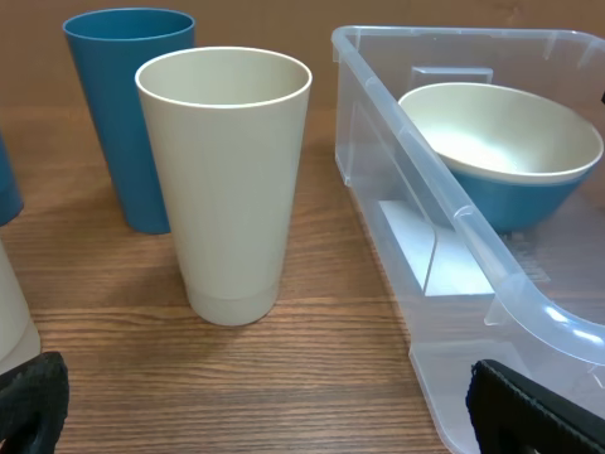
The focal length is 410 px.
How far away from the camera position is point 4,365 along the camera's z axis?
216 mm

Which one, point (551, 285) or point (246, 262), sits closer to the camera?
point (246, 262)

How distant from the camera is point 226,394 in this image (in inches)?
9.72

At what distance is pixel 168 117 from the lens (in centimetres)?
18.4

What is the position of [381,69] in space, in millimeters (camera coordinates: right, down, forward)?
(82, -166, 440)

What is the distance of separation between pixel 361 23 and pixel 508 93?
0.719 ft

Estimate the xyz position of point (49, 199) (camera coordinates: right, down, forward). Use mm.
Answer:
(-249, -27, 383)

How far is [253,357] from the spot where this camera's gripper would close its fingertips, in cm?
18.3

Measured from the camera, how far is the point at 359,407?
248 mm

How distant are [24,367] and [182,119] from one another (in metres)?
0.129

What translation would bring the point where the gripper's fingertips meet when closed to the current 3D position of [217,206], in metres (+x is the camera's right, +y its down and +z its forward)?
(-0.037, -0.045, 0.117)

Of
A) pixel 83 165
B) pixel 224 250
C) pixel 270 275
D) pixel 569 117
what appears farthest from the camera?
pixel 83 165

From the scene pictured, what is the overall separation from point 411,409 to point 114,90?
0.918ft

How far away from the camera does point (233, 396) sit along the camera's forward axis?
24.6 centimetres

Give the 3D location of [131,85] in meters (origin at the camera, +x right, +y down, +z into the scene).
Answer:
(-0.114, -0.095, 0.264)

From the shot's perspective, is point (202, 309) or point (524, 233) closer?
point (202, 309)

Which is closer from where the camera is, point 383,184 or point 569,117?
point 383,184

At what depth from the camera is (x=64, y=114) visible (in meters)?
0.531

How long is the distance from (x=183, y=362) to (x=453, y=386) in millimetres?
163

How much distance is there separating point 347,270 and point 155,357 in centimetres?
16.2

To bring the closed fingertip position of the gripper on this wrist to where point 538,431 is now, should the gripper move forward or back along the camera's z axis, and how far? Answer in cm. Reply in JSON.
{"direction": "back", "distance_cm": 2.0}

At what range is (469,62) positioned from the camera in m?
0.449

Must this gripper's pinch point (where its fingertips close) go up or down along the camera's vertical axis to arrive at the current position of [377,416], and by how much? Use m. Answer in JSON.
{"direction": "down", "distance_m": 0.078}

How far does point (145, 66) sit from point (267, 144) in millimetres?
81

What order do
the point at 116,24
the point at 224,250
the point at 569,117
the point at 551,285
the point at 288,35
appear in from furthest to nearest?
the point at 288,35, the point at 569,117, the point at 551,285, the point at 116,24, the point at 224,250

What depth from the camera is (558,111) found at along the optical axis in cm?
39.8

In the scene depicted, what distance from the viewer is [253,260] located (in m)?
0.247
